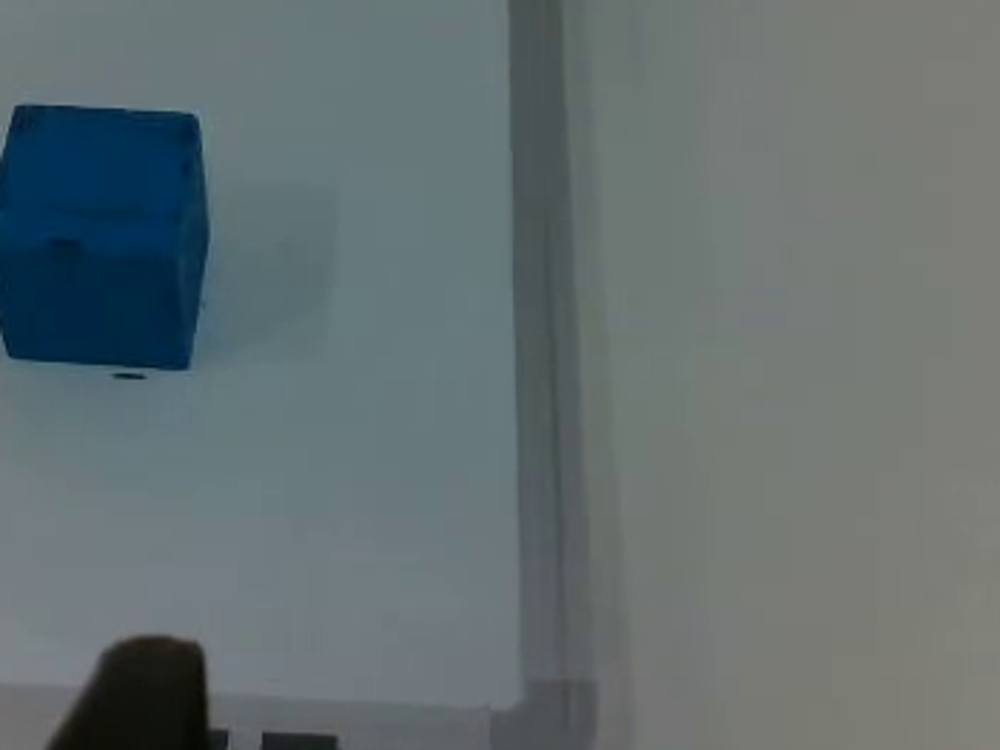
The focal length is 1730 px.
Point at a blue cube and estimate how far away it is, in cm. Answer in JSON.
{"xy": [98, 212], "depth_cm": 42.9}
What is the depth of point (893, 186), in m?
0.500
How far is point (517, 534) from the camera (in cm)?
42.6
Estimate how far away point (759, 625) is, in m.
0.414
